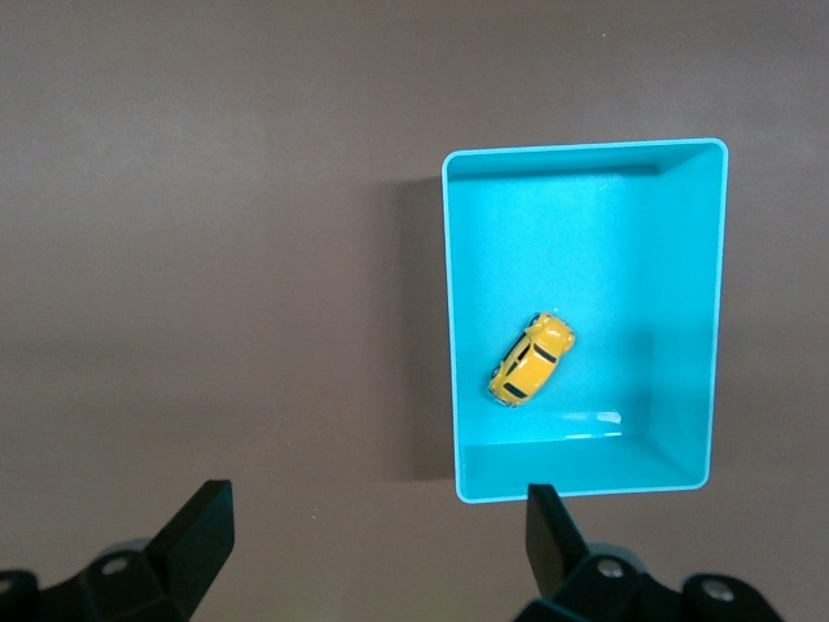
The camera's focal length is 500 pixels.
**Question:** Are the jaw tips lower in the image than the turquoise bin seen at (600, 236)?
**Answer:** yes

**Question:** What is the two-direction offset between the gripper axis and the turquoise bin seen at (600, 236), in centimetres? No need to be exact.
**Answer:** right by 21 cm, up by 10 cm

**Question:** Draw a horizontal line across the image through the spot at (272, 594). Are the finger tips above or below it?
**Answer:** above

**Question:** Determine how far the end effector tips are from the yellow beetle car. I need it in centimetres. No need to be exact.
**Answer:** about 38 cm

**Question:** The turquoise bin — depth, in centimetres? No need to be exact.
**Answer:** about 53 cm

